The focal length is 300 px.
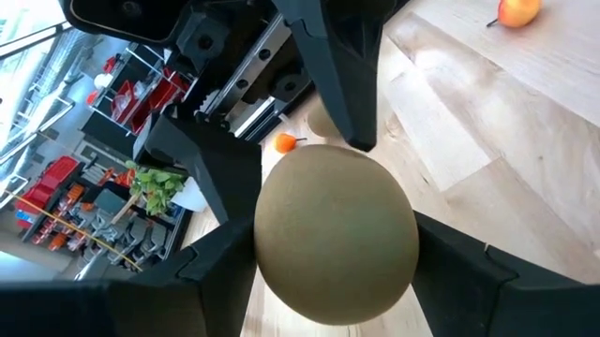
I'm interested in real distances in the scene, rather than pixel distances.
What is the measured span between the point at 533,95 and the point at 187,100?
0.777 ft

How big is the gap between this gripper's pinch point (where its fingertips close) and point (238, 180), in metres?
0.063

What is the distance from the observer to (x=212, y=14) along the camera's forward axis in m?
0.141

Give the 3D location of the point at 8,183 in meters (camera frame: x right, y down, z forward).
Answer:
(-4.143, 0.158, 4.244)

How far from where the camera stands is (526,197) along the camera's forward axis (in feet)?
0.597

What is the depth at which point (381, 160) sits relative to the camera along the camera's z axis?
0.302 meters

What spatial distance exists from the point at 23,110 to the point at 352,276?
6129 millimetres

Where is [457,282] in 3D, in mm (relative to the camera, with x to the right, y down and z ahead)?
(37, 26, 71)

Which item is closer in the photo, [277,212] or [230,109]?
[277,212]

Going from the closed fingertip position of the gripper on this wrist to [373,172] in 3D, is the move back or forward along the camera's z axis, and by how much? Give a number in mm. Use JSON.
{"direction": "back", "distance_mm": 20}

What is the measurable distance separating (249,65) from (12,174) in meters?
5.896

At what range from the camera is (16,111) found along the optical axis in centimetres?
443.6

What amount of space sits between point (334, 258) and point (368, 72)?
0.073 metres

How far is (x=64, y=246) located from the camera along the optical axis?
9.780 feet

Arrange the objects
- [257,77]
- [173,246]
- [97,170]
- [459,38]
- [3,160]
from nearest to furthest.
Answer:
[257,77], [459,38], [173,246], [97,170], [3,160]

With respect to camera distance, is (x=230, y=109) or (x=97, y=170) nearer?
(x=230, y=109)

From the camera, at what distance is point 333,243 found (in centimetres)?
7.7

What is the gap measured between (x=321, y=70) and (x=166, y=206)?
21.67 inches

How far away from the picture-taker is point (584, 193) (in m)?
0.162

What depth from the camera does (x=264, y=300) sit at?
314 millimetres

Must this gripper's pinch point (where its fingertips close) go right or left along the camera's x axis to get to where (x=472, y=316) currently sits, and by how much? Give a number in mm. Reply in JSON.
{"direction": "right", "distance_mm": 28}

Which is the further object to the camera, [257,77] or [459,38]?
[459,38]

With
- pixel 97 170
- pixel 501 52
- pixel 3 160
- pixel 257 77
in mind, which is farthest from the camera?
pixel 3 160

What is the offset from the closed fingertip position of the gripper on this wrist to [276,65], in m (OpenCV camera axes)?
(-0.024, -0.075, 0.050)

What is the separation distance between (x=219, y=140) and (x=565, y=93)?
8.91 inches

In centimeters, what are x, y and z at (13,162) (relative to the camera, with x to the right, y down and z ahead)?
(-422.2, -13.7, 439.3)

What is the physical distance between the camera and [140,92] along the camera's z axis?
4.650 metres
